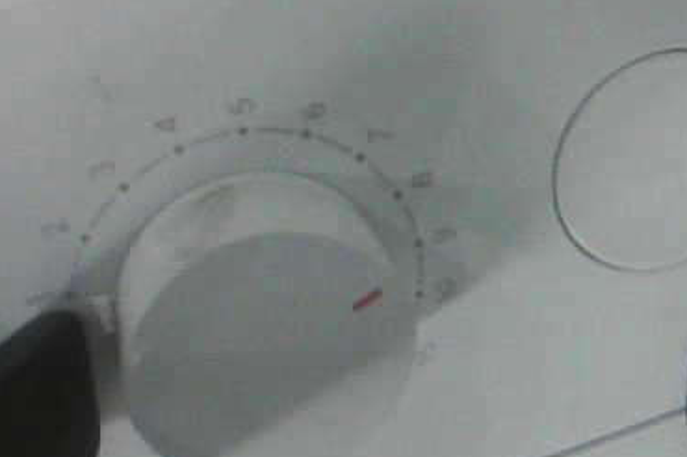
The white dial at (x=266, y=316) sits 1.7 centimeters from the gripper's fingertips.
